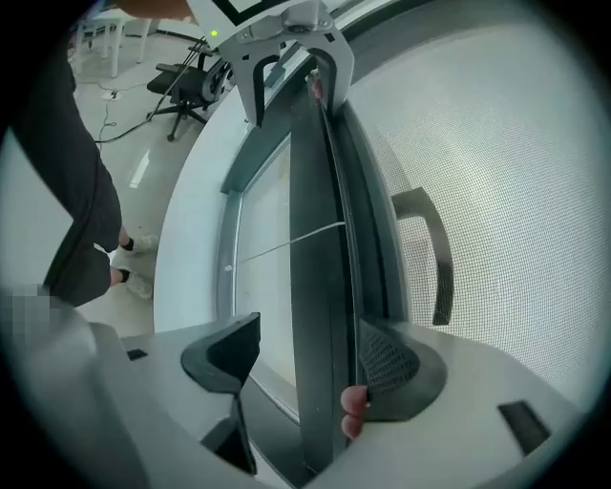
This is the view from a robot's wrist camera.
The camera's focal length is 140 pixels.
Now determine: the spot at (264,257) or the bar @ (321,210), which is farther from the camera?
A. the spot at (264,257) B. the bar @ (321,210)
A
What depth does the camera see the spot at (191,318) at?
A. 23.3 cm B. 51.0 cm C. 111.5 cm D. 10.7 cm
B
The bar @ (321,210) from the spot at (264,257), distance?
A. 67.9 cm B. 41.2 cm
B
How far apart are the spot at (191,318) and the spot at (253,195) in real space, point to point?
A. 65.4 cm B. 9.7 cm C. 34.6 cm D. 18.3 cm
A
